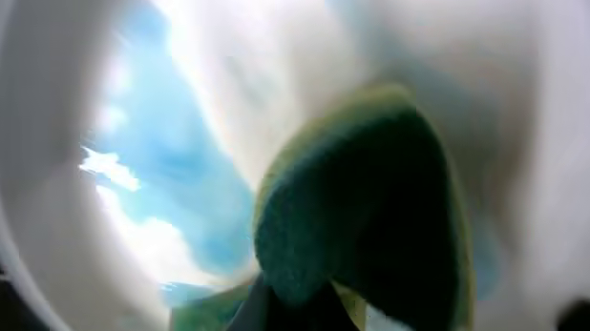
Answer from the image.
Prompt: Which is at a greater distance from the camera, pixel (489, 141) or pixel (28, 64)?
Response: Pixel (489, 141).

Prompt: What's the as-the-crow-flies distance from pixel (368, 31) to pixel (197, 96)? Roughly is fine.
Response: Approx. 49 millimeters.

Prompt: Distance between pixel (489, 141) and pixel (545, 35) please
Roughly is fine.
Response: Approx. 33 millimeters.

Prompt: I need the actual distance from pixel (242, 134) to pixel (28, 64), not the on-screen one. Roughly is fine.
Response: Approx. 57 millimeters.

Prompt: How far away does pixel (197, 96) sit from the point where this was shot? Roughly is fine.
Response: Approx. 85 millimeters.

